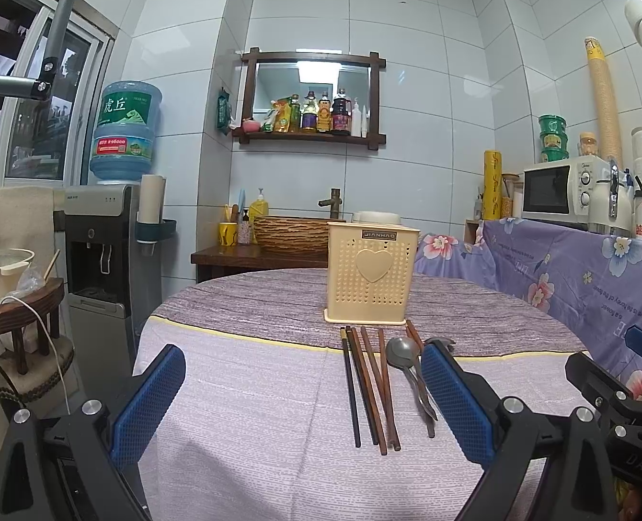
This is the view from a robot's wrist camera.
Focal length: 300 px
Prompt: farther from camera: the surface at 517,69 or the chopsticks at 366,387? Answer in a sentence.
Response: The surface at 517,69 is further away.

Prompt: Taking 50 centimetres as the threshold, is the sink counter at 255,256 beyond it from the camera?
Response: yep

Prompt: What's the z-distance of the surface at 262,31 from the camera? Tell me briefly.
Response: Around 130.3 centimetres.

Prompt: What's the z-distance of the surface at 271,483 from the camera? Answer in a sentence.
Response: It's 15.0 centimetres away.

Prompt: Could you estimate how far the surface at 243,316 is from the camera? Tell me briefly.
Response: Somewhere near 44.5 centimetres.

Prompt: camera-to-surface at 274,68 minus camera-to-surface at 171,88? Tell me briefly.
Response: 37.5 centimetres, approximately.

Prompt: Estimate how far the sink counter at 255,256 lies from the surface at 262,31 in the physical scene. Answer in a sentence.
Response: It's about 134.5 centimetres.

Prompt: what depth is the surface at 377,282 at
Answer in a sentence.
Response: It's about 44.7 centimetres away.

